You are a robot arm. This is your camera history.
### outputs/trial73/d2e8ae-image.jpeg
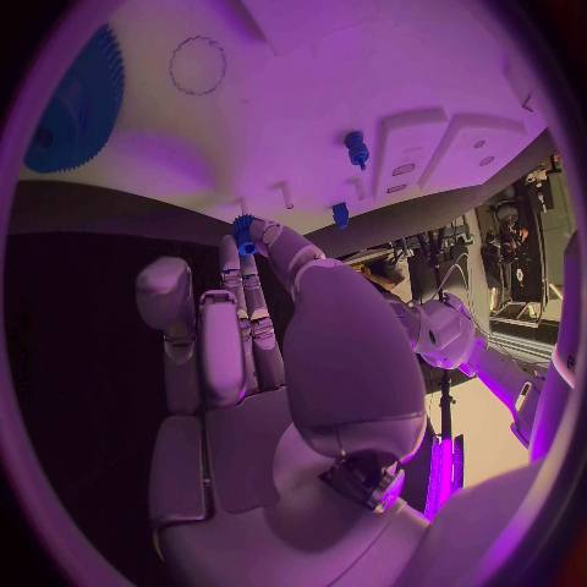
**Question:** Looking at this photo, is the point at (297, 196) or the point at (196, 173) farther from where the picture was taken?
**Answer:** the point at (297, 196)

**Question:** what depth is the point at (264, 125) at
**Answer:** about 7.4 centimetres

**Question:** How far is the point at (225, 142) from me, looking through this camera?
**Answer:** about 7.8 centimetres

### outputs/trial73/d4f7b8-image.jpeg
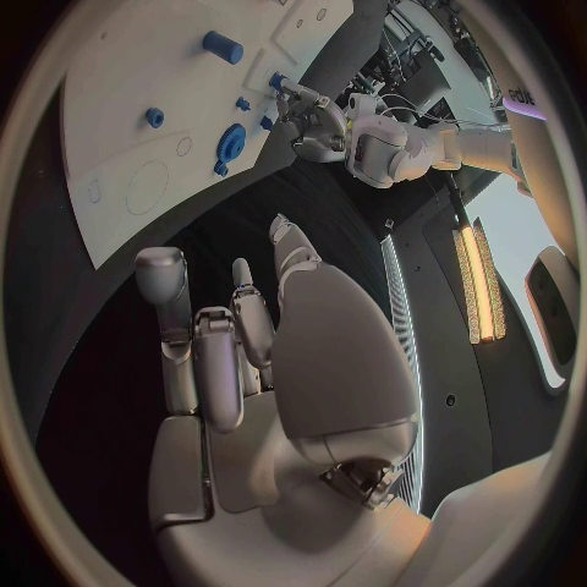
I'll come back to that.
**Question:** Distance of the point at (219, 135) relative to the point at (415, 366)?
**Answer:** about 160.2 centimetres

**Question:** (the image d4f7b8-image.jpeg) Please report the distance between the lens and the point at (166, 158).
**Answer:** about 13.9 centimetres

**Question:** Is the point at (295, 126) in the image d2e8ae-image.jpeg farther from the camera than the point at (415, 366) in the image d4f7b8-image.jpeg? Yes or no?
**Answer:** no

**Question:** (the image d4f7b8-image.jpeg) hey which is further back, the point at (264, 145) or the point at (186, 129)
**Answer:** the point at (264, 145)

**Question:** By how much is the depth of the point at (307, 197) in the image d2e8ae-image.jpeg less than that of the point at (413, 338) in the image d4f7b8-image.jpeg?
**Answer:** 106.2 centimetres

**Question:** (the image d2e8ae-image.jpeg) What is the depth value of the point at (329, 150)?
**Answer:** about 10.4 centimetres

